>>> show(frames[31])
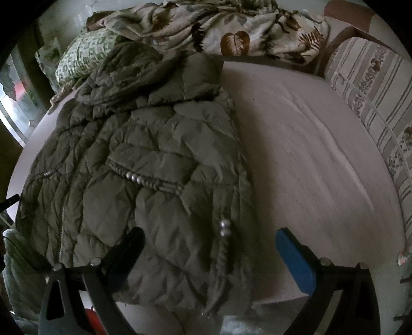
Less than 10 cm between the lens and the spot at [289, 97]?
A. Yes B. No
B. No
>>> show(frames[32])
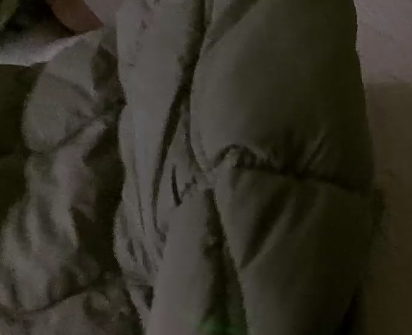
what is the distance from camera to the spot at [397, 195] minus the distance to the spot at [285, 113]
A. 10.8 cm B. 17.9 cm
A. 10.8 cm
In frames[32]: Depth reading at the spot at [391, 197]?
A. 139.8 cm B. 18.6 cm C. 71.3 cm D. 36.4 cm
B. 18.6 cm
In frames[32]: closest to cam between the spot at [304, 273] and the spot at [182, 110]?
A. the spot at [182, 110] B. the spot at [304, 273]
B. the spot at [304, 273]
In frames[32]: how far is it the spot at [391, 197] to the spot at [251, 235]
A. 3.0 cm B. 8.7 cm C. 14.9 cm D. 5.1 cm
C. 14.9 cm
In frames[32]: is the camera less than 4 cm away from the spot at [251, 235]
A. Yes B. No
B. No
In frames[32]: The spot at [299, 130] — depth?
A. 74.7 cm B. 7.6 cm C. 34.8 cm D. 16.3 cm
B. 7.6 cm
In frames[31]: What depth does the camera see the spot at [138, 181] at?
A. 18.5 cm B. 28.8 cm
A. 18.5 cm
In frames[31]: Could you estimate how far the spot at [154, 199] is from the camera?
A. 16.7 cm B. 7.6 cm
A. 16.7 cm
